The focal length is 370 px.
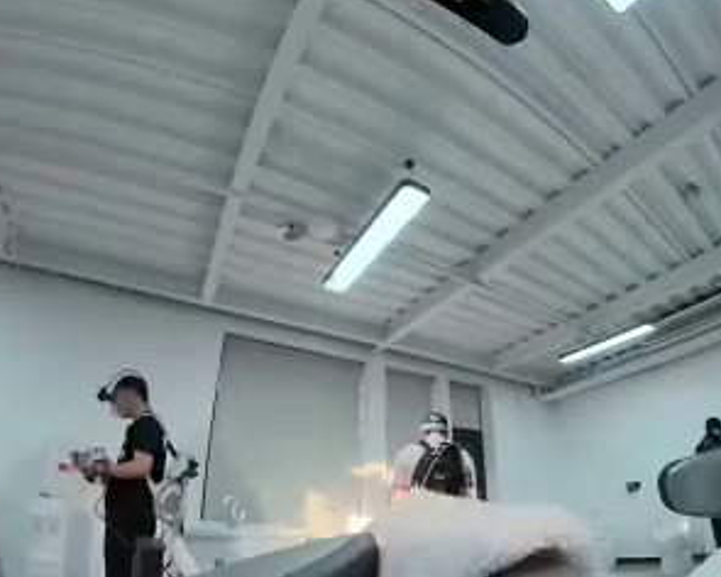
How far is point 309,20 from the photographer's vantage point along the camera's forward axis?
4.933ft

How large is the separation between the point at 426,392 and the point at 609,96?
12.257ft

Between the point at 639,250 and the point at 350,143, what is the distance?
8.832 feet

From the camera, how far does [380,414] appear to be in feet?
13.243

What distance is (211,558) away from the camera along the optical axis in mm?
2117

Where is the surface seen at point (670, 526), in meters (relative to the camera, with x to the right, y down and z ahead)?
(3.682, 2.703, 2.893)

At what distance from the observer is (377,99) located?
1.983 meters

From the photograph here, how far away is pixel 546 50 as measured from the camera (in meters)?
1.636

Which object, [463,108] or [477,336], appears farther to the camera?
[477,336]

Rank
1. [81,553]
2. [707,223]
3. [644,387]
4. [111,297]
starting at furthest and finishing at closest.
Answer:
[644,387] → [111,297] → [707,223] → [81,553]

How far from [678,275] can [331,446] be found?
4063 mm

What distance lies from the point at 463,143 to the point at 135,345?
3.209m

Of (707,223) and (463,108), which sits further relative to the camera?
(707,223)

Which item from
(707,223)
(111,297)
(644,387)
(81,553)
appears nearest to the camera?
(81,553)

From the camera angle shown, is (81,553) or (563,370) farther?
(563,370)

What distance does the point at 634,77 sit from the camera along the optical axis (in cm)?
164.6

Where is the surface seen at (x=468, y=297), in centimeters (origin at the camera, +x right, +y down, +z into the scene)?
(109.8, 7.1, 368.3)

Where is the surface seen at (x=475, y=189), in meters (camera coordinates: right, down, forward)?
(0.791, -0.711, 2.518)

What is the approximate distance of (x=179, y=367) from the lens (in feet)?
10.779

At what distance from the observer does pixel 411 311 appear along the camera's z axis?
151.47 inches

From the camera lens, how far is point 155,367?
3.175m

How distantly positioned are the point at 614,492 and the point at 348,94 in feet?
18.279

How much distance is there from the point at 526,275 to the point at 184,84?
10.114 feet
